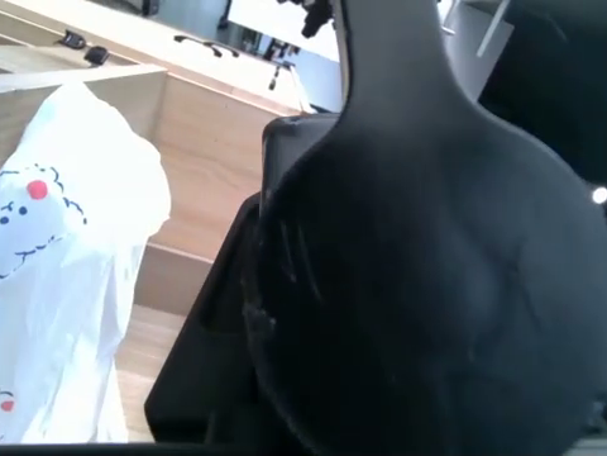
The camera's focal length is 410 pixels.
[request] Compute the depth of the point at <170, 158> in camera coordinates. Answer in inches.
[reply] about 29.7 inches
[request] Give me the depth of the bag at pixel <61, 291>. Answer in inches.
[reply] about 12.4 inches
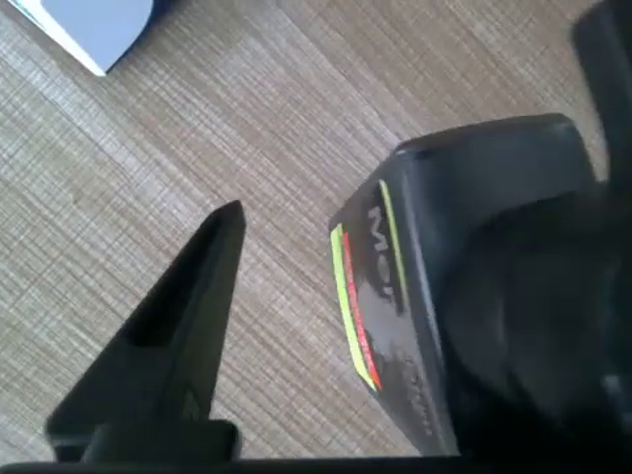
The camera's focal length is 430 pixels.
[request] Compute the depth of the point at <332, 198> in camera coordinates. Answer in inches.
[reply] about 6.7 inches
[request] Give me the depth of the point at <337, 91>. Answer in inches.
[reply] about 6.7 inches
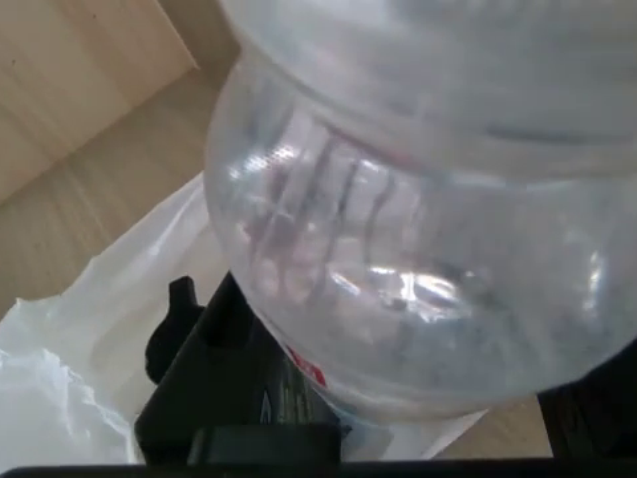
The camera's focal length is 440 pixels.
[request] Compute the depth of the bag at pixel <78, 385> in camera coordinates. Answer in inches.
[reply] about 8.6 inches
[request] Give me the depth of the point at <86, 262>. Answer in inches.
[reply] about 16.3 inches
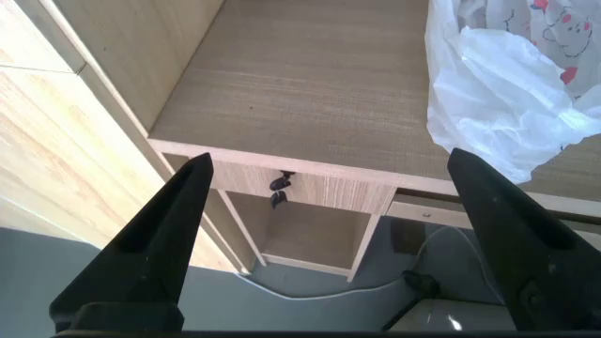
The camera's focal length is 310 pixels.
[request] Compute the depth of the small black handle at pixel <278, 186> in camera coordinates. Answer in inches.
[reply] about 15.3 inches
[request] Give me the depth of the point at <24, 301>. Answer in inches.
[reply] about 36.9 inches
